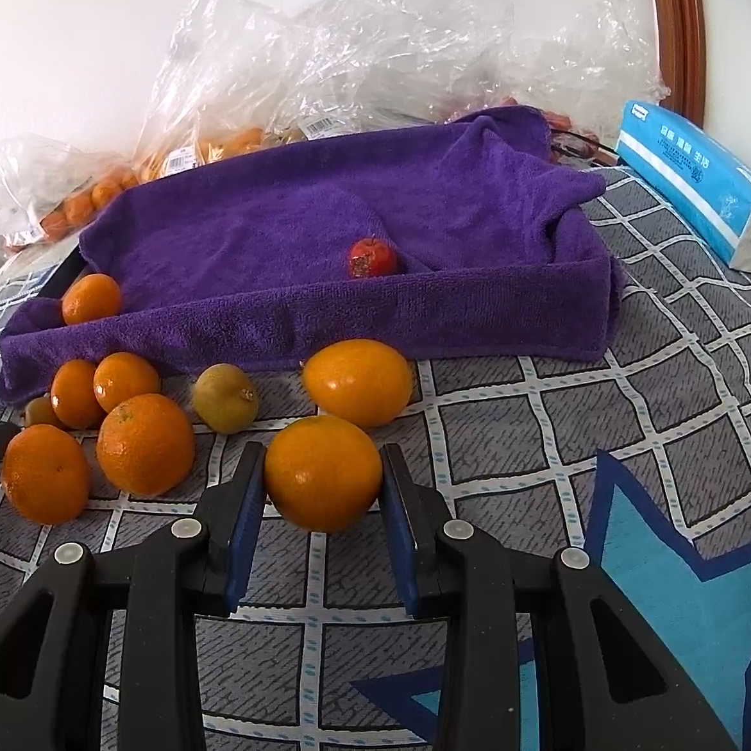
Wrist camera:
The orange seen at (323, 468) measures 31 mm across.
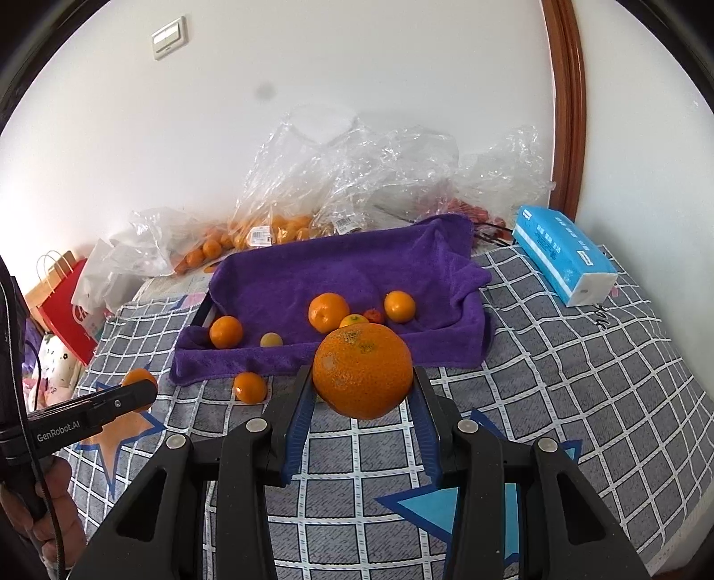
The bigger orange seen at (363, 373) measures 39 mm across.
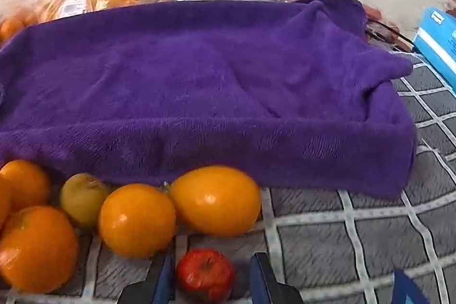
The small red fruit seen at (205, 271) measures 23 mm across.
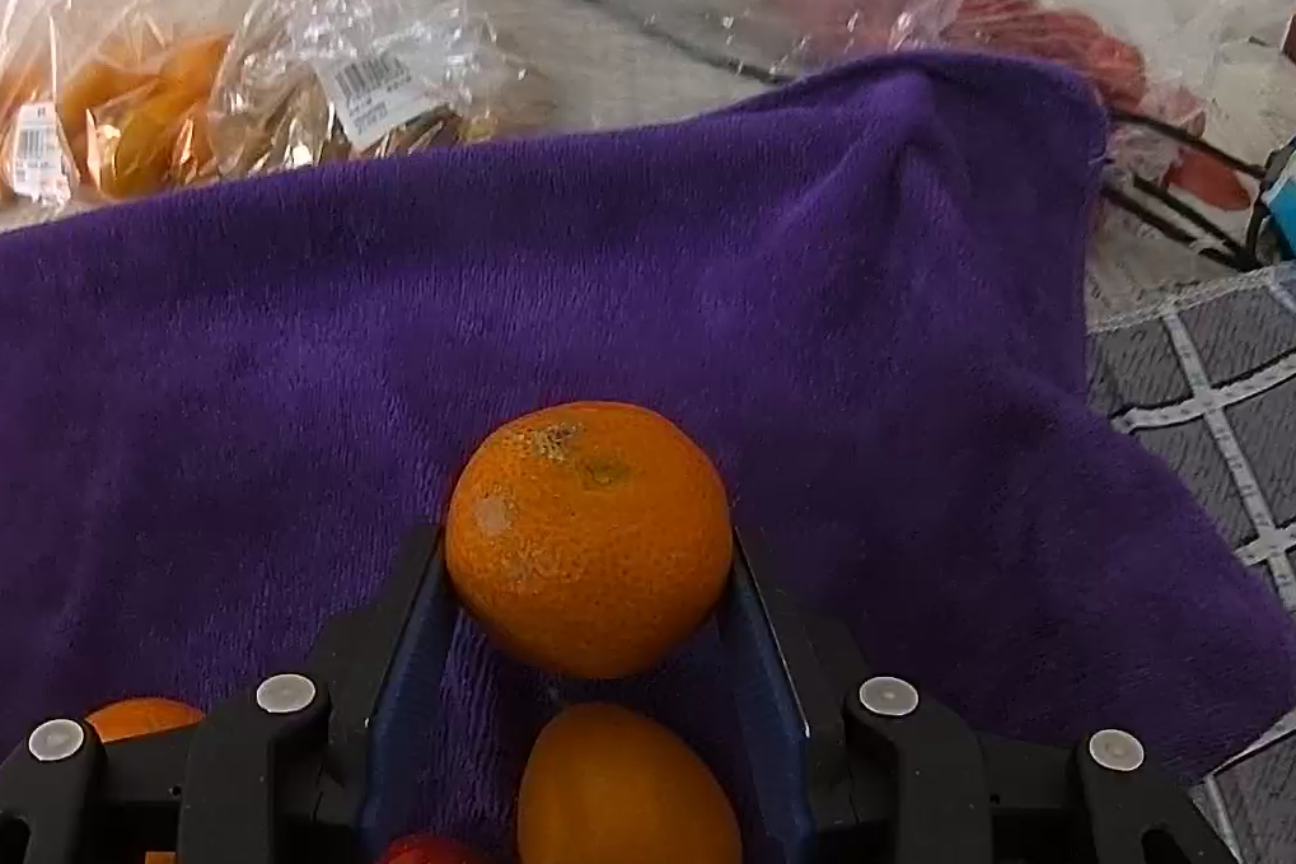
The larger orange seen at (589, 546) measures 39 mm across.
